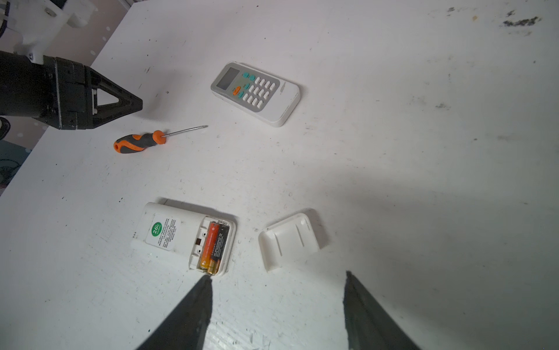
Measuring horizontal pixel position from the image's left edge, is the white remote control at column 266, row 96 farther from that edge than the screwdriver at column 131, row 143?
Yes.
From the camera's view, the space between the screwdriver at column 131, row 143 and the white remote control at column 266, row 96 lies on which side of the white remote control at column 266, row 96, right or left?
Left.
